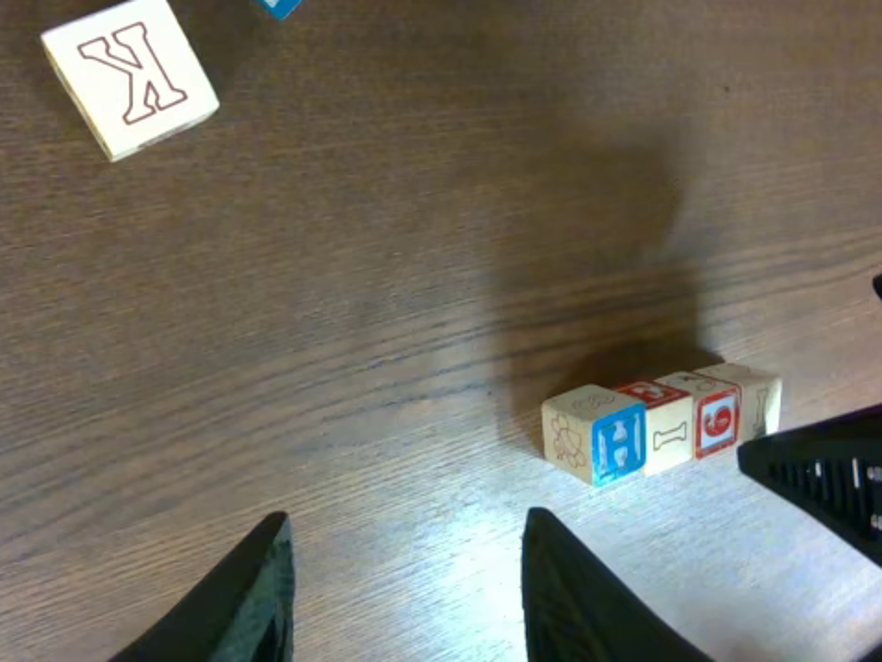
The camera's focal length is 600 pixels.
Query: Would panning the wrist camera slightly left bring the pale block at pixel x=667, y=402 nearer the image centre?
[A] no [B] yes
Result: A
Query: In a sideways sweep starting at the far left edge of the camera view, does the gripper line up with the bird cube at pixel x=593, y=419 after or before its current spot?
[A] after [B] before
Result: A
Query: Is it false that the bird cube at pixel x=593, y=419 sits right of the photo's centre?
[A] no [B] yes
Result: A
